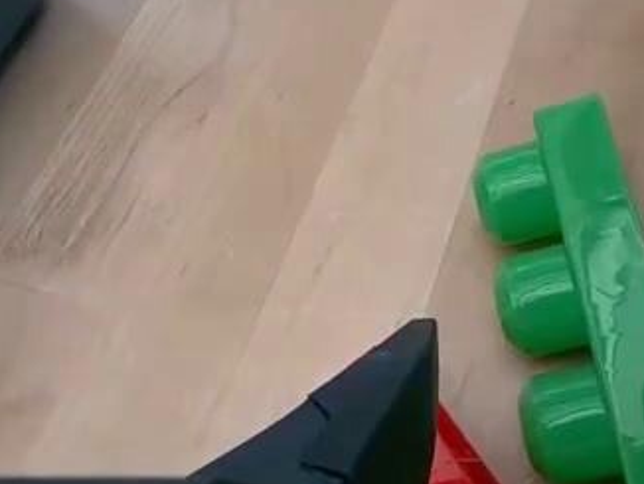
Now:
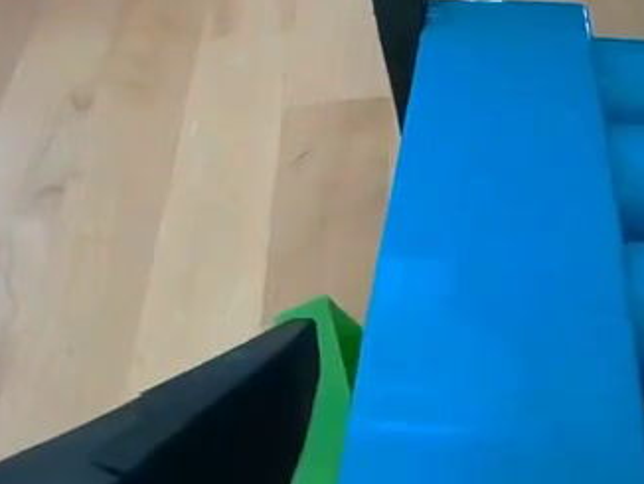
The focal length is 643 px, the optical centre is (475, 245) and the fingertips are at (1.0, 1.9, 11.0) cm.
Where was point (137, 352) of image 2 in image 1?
[350, 114]
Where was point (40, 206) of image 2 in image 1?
out of view
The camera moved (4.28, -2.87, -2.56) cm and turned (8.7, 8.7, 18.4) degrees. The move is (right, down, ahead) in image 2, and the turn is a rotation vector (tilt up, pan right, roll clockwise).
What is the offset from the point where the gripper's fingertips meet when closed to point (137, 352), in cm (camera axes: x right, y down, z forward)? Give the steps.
In image 1: (350, 114)
Lens distortion: small
Without the rotation = (350, 114) rotated by (-8.7, -8.7, -18.4) degrees = (228, 271)
Disparity in x = 228 - 137 = 91 px
Pixels from centre = 228 - 475 = -247 px
Depth = (focal length * move right - pixels from centre * move ahead) / disparity = (643 * 4.28 - (-247) * (-2.56)) / 91 = (2752.04 - 632.32) / 91 = 2119.72 / 91 = 23.3 cm
Right of the camera: about -12.4 cm
Down from the camera: about 3.9 cm
From the fingertips = (right, down, depth) - fingertips = (-12.4, 3.9, 23.3) - (1.0, 1.9, 11.0) = (-13.4, 2.0, 12.3) cm
Would closing now pinch that exact spot? no
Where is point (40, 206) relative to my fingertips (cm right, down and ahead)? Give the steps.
In image 1: out of view, so can't triangulate
Depth: about 26.5 cm
Right of the camera: about -18.2 cm
Down from the camera: about -1.7 cm
From the fingertips = (right, down, depth) - fingertips = (-18.2, -1.7, 26.5) - (1.0, 1.9, 11.0) = (-19.2, -3.6, 15.5) cm
Would closing now pinch that exact spot? no
